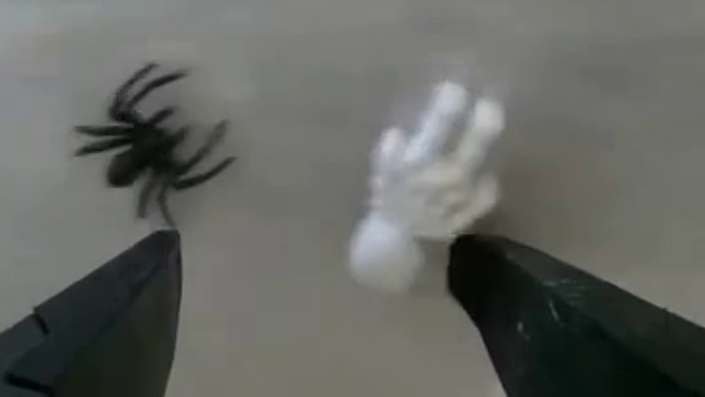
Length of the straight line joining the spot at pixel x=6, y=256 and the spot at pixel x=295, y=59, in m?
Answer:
It's about 0.091 meters.
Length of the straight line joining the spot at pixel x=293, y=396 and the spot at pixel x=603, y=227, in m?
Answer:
It's about 0.073 meters.
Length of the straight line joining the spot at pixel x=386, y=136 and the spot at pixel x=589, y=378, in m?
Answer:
It's about 0.045 meters.
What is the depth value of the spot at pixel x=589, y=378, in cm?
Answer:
8.1 centimeters.
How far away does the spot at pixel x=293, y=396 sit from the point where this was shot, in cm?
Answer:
That's 13.6 centimeters.
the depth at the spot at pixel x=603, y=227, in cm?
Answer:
It's about 10.1 centimeters away.
